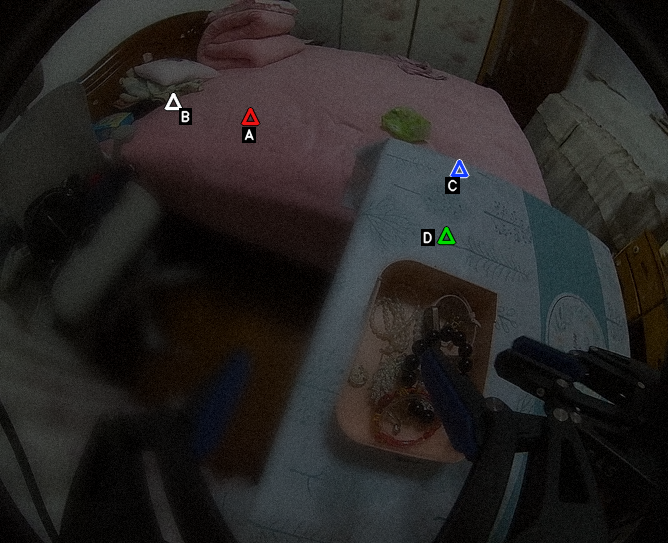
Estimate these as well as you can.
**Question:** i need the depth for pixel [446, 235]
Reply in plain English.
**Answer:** I'd say 12.9 inches.

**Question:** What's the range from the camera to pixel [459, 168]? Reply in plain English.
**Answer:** I'd say 16.2 inches.

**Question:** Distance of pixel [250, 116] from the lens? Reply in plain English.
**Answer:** I'd say 27.8 inches.

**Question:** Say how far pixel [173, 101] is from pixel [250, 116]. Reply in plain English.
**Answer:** It's about 23.2 inches.

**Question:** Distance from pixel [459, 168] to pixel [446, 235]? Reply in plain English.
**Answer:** Estimated: 7.7 inches.

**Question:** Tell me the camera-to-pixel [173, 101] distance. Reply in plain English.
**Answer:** It's 32.5 inches away.

